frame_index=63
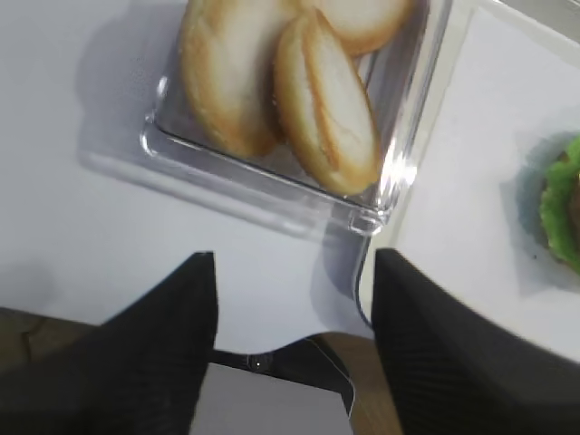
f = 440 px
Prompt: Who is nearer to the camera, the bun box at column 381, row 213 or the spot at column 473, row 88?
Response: bun box at column 381, row 213

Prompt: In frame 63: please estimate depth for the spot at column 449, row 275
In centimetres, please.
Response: 30.6

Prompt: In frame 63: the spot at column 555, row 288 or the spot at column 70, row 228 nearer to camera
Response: spot at column 70, row 228

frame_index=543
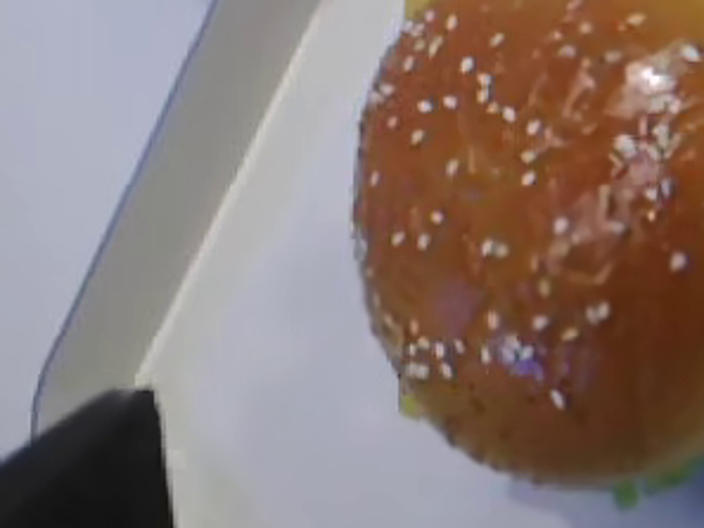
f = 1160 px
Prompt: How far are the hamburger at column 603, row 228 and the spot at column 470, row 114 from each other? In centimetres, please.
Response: 3.0

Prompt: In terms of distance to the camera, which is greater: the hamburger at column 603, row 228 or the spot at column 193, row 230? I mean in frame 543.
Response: spot at column 193, row 230

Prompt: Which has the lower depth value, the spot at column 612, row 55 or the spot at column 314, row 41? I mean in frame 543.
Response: spot at column 612, row 55

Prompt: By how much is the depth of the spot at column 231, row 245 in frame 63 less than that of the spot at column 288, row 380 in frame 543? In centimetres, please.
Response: 5.1

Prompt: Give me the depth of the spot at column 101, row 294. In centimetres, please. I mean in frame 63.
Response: 24.4

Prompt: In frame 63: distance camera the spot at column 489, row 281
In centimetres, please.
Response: 31.5

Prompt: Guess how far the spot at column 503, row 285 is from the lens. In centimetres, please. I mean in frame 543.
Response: 16.6

